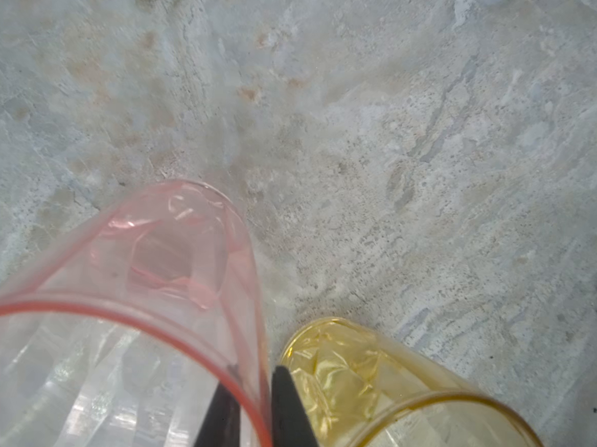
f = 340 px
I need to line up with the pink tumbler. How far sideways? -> 0.093m left
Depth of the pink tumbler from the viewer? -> 0.170m
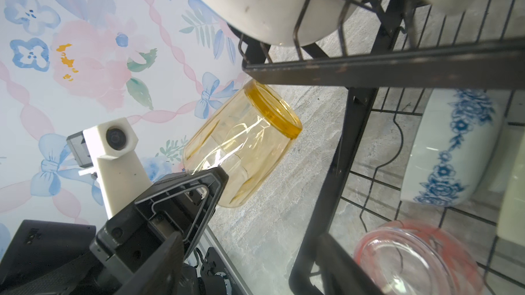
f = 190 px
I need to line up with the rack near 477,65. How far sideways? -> 0.059m right
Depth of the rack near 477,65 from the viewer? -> 0.049m
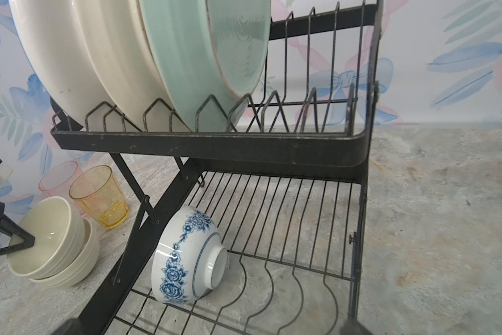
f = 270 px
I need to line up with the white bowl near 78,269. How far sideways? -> 0.198m left
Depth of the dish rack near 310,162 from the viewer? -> 0.148m
